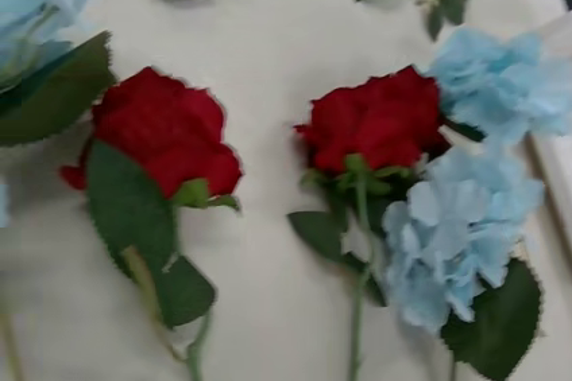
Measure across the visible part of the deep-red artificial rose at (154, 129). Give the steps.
True size ≈ 5.2 cm
Edge pixels: (150, 175), (161, 74)
Apparent size = sqrt((161 - 150)^2 + (175 - 74)^2) = 102 px
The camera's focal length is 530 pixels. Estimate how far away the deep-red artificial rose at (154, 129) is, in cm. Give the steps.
Distance from the camera = focal length * true size / apparent size = 530 * 5.2 / 102 = 27.0 cm
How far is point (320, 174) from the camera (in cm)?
39.2
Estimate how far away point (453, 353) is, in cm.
40.1
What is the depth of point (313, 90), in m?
0.434
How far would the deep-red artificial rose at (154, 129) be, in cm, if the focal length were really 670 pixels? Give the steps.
Distance from the camera = focal length * true size / apparent size = 670 * 5.2 / 102 = 34.2 cm
